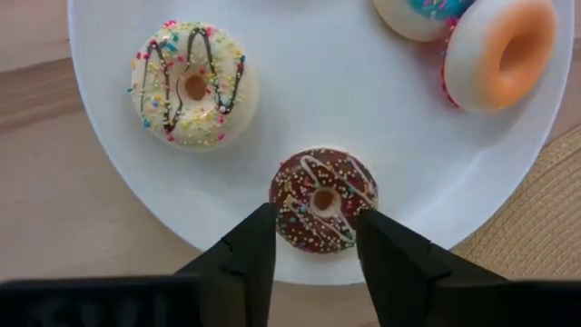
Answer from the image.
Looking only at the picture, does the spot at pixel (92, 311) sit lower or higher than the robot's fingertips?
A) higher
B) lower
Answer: B)
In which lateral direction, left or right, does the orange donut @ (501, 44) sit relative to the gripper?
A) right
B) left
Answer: A)
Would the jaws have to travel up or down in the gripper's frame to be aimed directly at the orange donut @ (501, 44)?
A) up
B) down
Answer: A)
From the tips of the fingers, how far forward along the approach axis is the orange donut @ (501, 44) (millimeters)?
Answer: 23 mm
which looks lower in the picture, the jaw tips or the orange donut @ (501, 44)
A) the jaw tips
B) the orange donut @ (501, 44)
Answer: A)
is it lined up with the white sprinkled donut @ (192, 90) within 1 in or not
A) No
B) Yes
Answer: A)
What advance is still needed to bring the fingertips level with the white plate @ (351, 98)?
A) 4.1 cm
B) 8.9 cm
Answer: A)
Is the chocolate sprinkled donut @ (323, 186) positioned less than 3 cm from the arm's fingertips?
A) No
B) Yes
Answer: B)
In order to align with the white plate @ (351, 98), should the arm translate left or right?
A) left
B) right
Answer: B)
